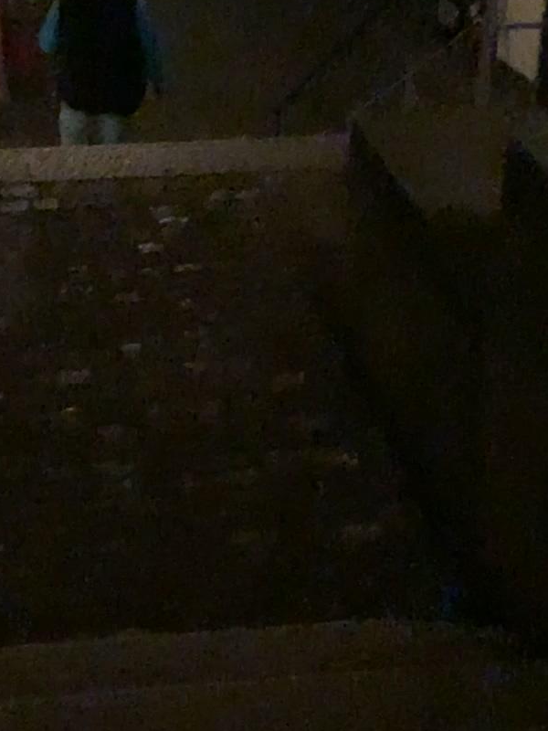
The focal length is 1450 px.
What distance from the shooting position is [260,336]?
3914mm

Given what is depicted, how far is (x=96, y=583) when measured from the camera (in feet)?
9.98

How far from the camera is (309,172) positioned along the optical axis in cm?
496

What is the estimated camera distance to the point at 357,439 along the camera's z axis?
11.5ft

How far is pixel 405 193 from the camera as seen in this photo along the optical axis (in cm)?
327

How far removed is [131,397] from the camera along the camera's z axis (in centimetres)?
365

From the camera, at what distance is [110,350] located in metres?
3.86

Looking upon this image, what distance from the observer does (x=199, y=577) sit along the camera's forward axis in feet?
10.0
